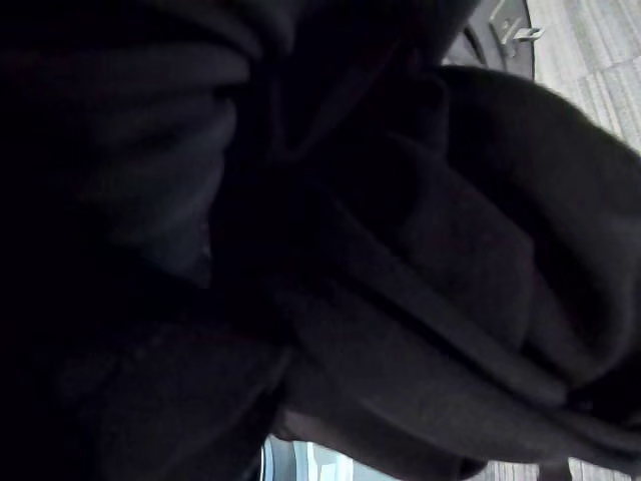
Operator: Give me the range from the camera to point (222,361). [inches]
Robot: 2.6in.
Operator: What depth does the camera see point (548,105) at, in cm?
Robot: 7.6cm.
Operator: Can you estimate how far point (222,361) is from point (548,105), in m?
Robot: 0.096m.
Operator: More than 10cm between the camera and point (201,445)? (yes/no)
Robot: No.
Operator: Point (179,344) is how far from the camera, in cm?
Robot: 6.4cm.
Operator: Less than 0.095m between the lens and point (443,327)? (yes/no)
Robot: Yes.
